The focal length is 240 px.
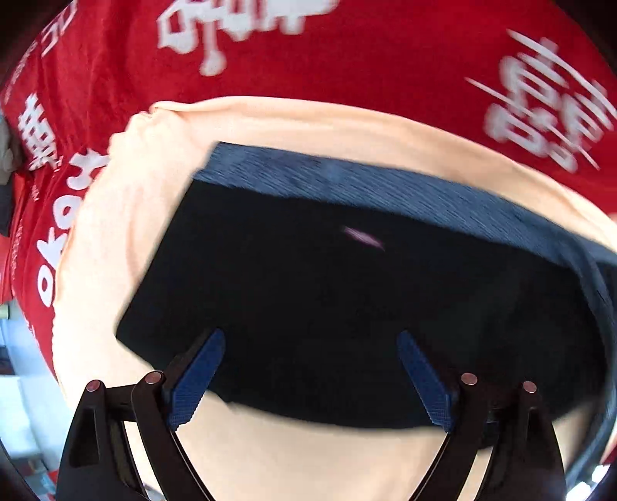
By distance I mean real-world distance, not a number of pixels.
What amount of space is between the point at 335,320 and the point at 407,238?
83 mm

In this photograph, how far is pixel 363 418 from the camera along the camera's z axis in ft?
0.47

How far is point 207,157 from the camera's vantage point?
210mm

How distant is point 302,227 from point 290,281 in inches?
1.66

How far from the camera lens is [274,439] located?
0.485 feet

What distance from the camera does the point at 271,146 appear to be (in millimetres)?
210

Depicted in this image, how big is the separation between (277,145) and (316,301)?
0.15m

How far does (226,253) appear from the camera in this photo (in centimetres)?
17.9

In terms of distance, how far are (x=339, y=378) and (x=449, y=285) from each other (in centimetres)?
10.9

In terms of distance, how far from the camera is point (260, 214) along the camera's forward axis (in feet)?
0.61

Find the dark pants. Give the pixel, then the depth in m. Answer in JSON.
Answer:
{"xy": [328, 301], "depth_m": 0.163}

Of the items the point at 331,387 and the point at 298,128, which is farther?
the point at 298,128

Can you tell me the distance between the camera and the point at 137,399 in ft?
0.18

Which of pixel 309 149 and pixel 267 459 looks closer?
pixel 267 459

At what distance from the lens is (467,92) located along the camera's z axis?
0.13m

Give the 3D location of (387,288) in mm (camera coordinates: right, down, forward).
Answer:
(55, 18, 164)

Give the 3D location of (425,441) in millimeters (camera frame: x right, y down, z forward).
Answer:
(96, 148, 139)

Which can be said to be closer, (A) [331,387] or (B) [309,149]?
(A) [331,387]
